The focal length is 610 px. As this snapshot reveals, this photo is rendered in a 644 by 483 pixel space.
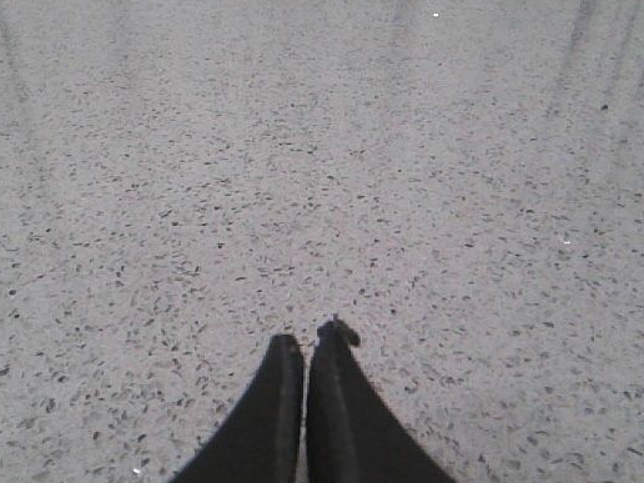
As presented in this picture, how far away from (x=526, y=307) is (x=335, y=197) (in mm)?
83

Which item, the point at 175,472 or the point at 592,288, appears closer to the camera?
the point at 175,472

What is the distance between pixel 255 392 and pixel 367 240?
133 millimetres

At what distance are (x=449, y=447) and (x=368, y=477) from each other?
0.091m

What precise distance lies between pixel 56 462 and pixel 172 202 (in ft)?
0.358

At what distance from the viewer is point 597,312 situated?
193 millimetres

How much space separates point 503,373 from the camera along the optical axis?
174 millimetres

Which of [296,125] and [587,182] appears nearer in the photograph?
[587,182]

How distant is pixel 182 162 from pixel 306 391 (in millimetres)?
177

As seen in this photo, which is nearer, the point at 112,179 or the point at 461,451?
the point at 461,451

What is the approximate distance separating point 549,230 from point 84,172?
0.184 meters

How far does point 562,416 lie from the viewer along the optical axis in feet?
0.535

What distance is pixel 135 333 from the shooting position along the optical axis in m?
0.182

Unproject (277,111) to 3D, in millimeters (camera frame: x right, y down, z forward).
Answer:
(-22, -64, 299)

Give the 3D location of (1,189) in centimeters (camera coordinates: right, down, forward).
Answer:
(-12.7, -2.1, 24.2)

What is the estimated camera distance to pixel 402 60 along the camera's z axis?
1.157 feet

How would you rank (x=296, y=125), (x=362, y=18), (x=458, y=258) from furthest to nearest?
1. (x=362, y=18)
2. (x=296, y=125)
3. (x=458, y=258)

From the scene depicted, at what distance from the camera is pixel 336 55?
357 mm

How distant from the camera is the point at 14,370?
17.1 centimetres

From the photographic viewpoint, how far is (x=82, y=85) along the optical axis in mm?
321

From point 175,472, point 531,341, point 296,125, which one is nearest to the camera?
point 175,472

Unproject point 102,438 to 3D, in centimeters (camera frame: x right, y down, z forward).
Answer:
(-5.4, 4.9, 15.5)

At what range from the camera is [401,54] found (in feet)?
1.180
